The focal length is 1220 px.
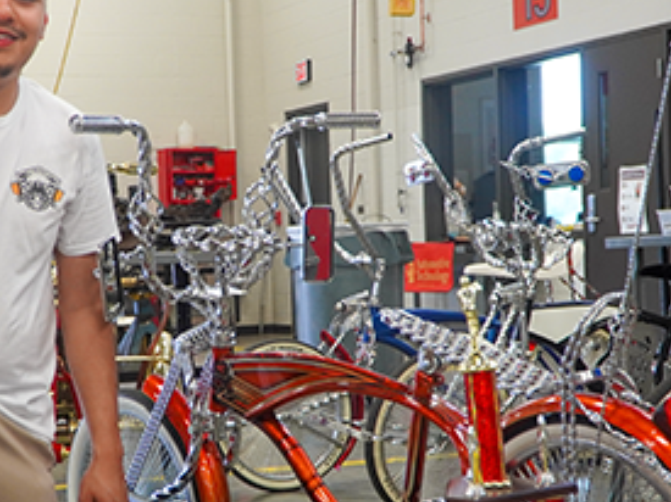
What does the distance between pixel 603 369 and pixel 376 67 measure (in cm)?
858

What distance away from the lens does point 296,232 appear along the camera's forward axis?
4.28 m

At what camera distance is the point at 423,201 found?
9.91m

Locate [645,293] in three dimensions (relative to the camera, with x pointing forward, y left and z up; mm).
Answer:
(7122, -1784, -248)

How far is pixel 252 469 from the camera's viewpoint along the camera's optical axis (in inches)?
163

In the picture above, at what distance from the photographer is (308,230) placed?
2.70 meters

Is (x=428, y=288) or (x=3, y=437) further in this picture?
(x=428, y=288)

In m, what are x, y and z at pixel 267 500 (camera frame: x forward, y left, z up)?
(3.95, 0.22, -0.81)

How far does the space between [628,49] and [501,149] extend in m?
1.58

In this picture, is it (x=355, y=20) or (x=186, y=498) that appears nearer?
(x=186, y=498)

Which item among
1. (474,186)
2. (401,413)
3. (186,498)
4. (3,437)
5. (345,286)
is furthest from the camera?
(474,186)

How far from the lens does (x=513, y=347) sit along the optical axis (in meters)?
2.40

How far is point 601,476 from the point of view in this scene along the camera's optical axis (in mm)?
1882

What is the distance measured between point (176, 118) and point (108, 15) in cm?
113

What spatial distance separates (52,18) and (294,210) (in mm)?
8866

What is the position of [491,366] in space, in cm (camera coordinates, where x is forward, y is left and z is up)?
(120, -15, -11)

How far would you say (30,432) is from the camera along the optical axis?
1916mm

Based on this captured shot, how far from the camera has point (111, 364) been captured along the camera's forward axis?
1996mm

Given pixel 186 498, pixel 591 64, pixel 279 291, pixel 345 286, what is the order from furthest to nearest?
pixel 279 291 → pixel 591 64 → pixel 345 286 → pixel 186 498

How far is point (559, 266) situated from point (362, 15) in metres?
4.55

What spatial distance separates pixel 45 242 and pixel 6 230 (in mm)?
74

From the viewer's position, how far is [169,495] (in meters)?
2.19

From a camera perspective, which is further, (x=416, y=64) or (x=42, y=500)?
(x=416, y=64)
